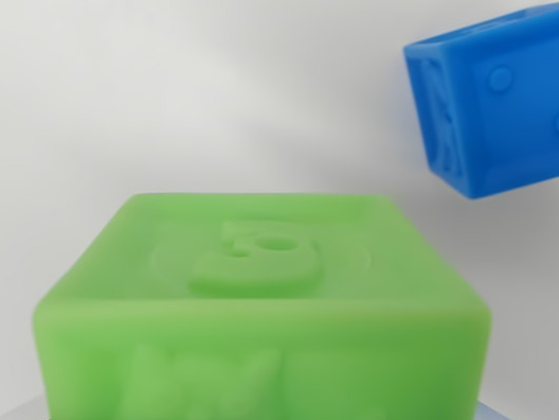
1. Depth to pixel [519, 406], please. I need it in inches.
Around 10.5 in
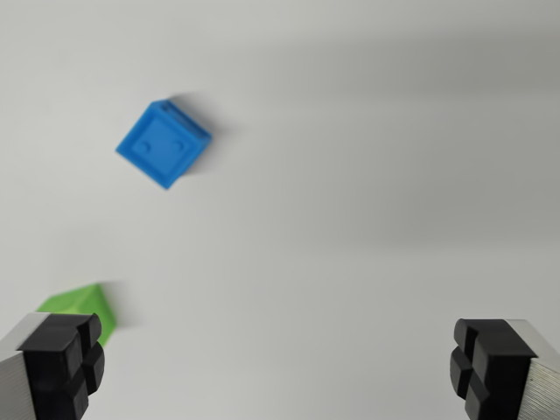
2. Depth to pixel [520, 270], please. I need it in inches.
Around 18.4 in
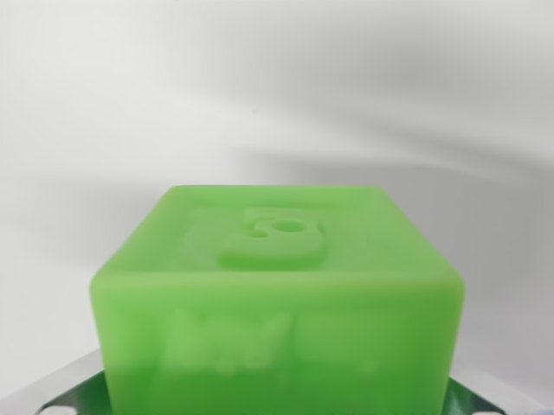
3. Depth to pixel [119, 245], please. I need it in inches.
Around 7.4 in
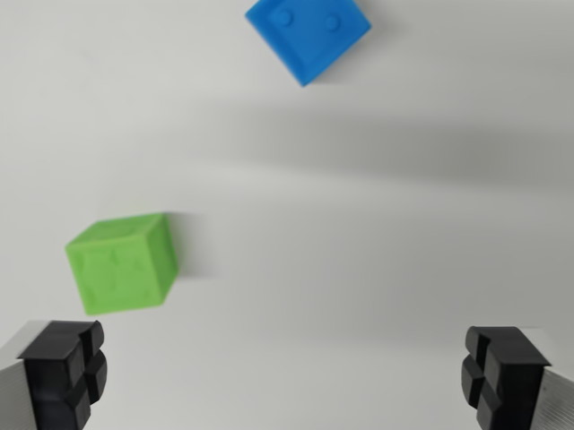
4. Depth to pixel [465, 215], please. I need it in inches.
Around 14.0 in
